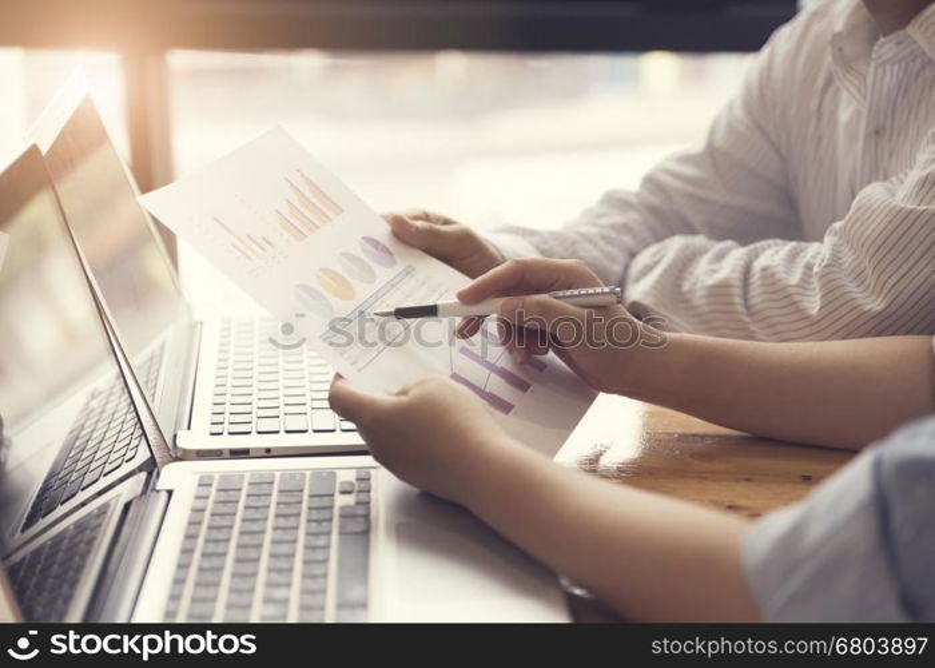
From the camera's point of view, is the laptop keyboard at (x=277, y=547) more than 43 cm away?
Yes
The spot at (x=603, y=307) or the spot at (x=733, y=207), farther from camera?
The spot at (x=733, y=207)
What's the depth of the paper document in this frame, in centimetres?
Approx. 91.7 cm
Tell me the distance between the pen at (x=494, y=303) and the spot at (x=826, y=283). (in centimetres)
Approx. 22.4 cm
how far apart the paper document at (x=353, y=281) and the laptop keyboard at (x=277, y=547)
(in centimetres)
Approx. 19.5 cm
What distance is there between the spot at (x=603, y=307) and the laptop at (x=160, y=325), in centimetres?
Approx. 30.9 cm
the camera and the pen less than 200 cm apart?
Yes
